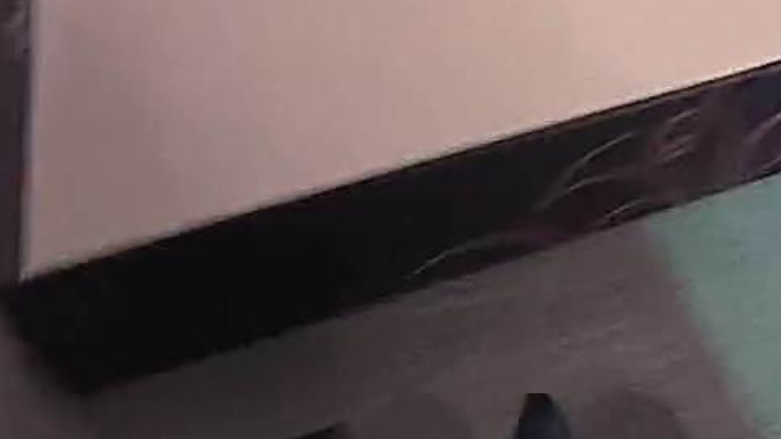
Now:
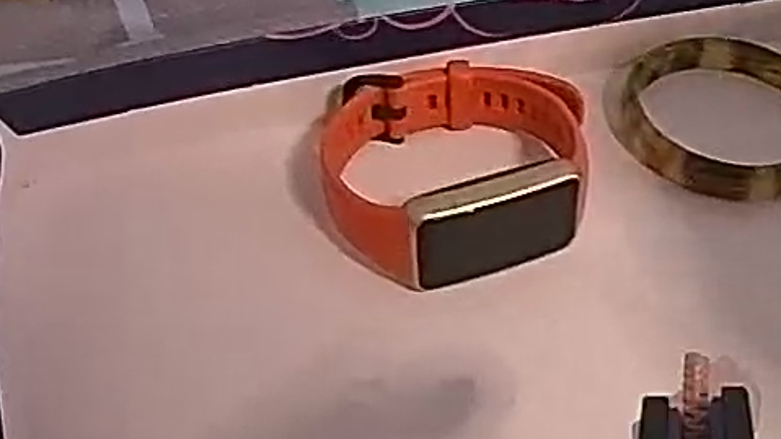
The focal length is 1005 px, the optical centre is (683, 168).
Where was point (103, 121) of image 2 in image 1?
out of view
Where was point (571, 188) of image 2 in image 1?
out of view
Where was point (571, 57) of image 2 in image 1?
out of view
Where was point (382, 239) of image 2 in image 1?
out of view
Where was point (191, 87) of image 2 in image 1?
out of view
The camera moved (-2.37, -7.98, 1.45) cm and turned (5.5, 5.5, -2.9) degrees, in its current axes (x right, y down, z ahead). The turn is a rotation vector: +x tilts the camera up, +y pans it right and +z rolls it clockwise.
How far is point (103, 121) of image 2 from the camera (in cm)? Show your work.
In image 1: out of view, so can't triangulate
Depth ≈ 22.4 cm
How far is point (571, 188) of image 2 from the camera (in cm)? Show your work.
In image 1: out of view, so can't triangulate
Depth ≈ 22.9 cm
